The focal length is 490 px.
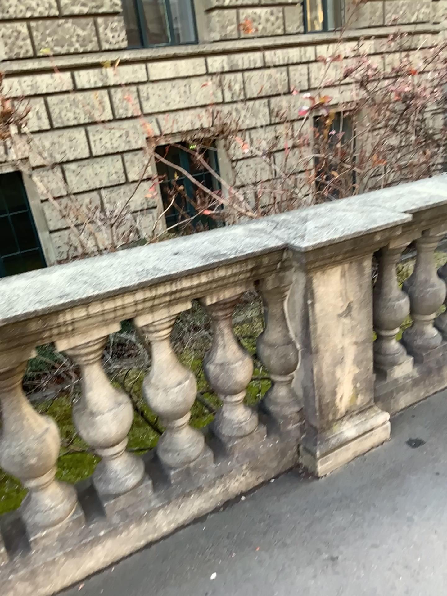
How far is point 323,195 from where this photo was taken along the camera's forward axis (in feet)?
7.50

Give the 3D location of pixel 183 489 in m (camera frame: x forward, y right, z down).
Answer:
(1.88, -0.15, 0.75)

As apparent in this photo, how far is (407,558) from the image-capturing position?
169 cm

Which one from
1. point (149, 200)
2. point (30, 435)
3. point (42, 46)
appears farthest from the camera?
point (149, 200)

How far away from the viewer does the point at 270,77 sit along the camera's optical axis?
10.4ft

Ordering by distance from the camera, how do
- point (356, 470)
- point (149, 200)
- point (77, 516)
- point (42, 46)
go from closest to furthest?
1. point (77, 516)
2. point (42, 46)
3. point (356, 470)
4. point (149, 200)

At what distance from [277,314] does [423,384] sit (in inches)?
41.3

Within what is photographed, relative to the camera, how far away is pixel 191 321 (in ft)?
8.54

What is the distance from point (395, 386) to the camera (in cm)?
238

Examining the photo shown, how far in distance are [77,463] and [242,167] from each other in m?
1.72

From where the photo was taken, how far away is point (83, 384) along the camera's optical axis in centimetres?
164

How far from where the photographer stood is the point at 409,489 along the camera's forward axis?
6.48 ft

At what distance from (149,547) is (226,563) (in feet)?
1.01

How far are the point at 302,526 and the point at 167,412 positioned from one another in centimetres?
67

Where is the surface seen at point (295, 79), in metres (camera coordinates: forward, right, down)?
(3.22, 0.48, -1.39)

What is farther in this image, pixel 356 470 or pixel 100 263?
pixel 356 470

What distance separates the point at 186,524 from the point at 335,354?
2.91 feet

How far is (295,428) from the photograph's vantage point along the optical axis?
6.84 feet

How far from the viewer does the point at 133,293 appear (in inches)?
57.7

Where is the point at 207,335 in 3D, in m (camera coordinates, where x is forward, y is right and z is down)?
(2.54, -0.08, 0.23)

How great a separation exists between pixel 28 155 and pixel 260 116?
149 cm

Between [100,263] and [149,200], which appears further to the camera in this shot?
[149,200]
